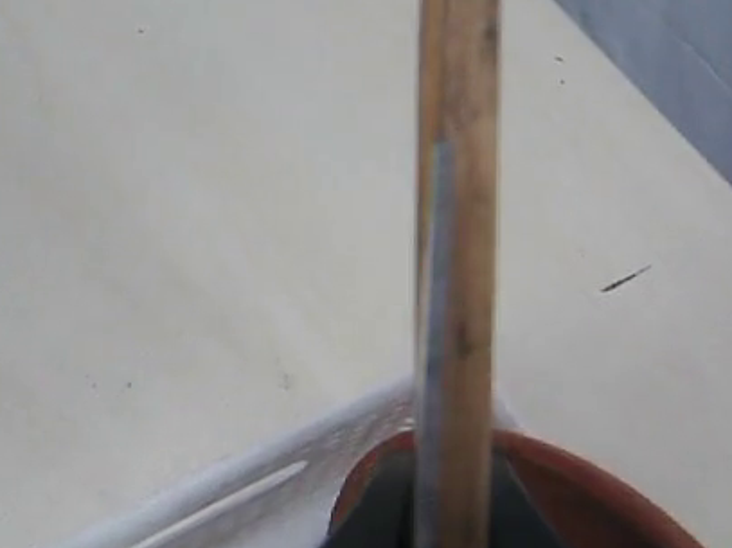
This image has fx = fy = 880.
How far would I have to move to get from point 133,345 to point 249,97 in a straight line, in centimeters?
10.3 centimeters
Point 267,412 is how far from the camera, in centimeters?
29.2 centimeters
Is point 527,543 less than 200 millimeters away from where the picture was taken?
yes
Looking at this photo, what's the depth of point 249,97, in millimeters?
333 millimeters
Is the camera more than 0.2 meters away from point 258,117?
yes
